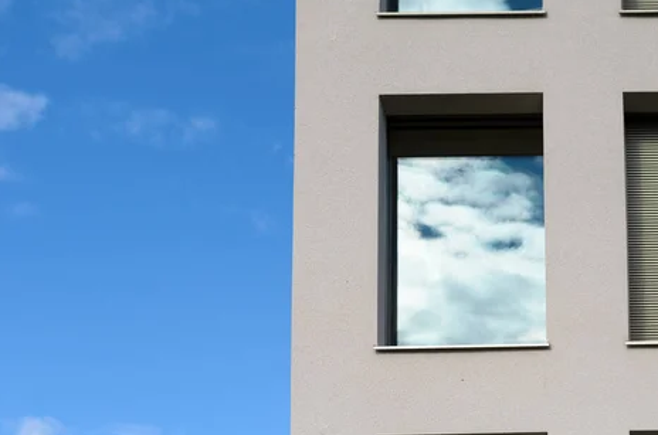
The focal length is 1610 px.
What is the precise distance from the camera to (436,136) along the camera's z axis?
18.0m

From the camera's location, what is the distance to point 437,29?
692 inches

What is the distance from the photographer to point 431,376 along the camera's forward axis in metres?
16.4

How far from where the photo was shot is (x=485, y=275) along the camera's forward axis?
1744 centimetres

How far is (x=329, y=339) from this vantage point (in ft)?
54.5

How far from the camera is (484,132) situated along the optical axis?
710 inches

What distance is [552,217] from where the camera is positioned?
17013 millimetres

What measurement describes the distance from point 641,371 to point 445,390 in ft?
6.57

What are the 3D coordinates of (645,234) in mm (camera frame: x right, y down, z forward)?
(3409, 183, 17367)

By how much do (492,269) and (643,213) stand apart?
5.69 ft

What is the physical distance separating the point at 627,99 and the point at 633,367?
2992 millimetres

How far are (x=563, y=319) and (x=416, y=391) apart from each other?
171cm

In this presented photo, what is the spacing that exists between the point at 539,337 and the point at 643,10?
12.5 feet

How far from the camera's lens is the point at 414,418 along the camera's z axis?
16305 mm

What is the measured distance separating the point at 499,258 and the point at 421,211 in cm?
100

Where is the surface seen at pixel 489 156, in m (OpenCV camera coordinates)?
(1.79, -0.68, 17.95)

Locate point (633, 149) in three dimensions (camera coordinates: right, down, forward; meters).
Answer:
(3.33, -0.75, 17.70)

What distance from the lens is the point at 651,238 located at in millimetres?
17352
